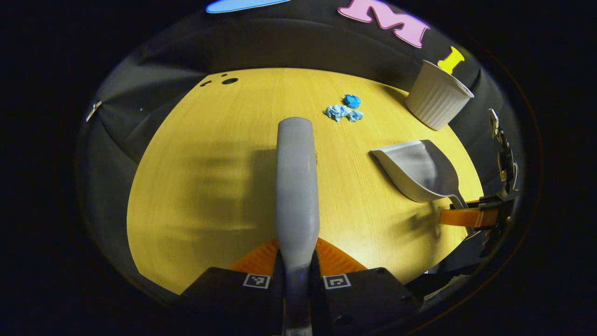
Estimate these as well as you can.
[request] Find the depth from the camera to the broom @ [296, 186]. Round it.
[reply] Around 4 in
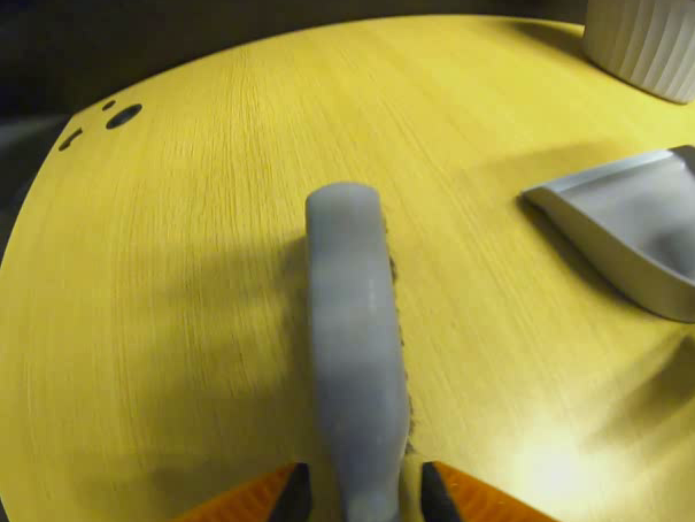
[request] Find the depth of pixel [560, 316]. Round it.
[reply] Around 7 in
